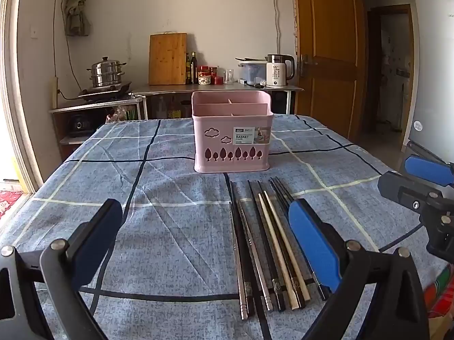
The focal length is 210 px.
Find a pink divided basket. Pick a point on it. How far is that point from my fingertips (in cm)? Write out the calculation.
Where the fingertips would meet: pixel (203, 195), depth ≈ 13.1 cm
Pink divided basket: pixel (232, 122), depth ≈ 35.8 cm
Forward = object depth − fingertip depth = 35.8 − 13.1 = 22.7 cm
Right of the fingertips ≈ 5.0 cm
Down from the fingertips ≈ -6.6 cm
Distance = √(forward² + right² + down²) = √(22.7² + 5.0² + (-6.6)²) = 24.2 cm
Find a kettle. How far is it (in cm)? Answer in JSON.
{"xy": [276, 67], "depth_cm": 129.0}
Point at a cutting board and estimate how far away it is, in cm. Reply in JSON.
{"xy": [168, 47], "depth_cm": 155.8}
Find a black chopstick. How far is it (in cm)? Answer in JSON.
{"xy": [272, 268], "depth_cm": 18.6}
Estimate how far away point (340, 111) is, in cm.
155.1
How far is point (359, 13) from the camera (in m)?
1.215
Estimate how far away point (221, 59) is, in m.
1.661
